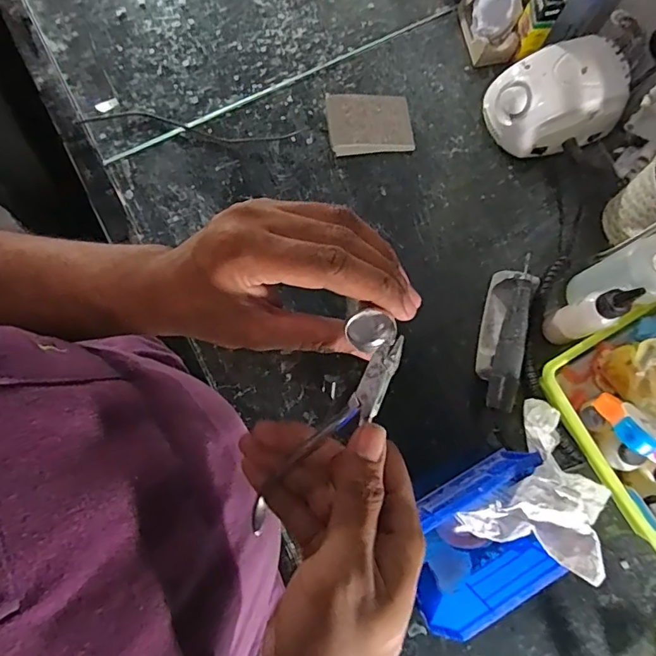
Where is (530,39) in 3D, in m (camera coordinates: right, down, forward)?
(0.242, -0.345, 0.588)

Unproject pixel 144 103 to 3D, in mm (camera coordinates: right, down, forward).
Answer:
(-229, -281, 614)

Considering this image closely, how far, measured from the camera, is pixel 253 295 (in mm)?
249

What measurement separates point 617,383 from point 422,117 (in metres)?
0.39

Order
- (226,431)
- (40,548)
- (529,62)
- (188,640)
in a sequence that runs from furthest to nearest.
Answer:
(529,62) → (226,431) → (188,640) → (40,548)

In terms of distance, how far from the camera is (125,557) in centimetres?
20.7

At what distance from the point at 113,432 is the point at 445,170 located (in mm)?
513

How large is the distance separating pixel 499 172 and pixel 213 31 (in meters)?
0.41

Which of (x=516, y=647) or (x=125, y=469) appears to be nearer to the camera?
(x=125, y=469)

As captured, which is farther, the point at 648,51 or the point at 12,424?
the point at 648,51

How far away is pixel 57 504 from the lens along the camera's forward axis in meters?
0.18

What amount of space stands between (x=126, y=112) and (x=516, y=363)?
551 mm

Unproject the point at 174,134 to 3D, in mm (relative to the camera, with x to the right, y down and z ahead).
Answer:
(-190, -239, 607)

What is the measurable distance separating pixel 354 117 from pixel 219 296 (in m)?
0.41

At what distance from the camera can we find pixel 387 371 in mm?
238

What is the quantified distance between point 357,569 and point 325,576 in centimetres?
1.3

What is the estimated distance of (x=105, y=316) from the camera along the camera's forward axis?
0.944 ft

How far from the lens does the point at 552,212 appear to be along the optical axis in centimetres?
59.6

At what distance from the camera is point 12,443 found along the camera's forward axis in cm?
18.1

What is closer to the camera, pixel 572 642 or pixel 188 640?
pixel 188 640

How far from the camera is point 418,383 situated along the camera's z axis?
56.0 centimetres

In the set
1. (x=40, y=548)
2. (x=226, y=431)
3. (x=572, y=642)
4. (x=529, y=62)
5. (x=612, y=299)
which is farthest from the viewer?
(x=529, y=62)

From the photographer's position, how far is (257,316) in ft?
0.83
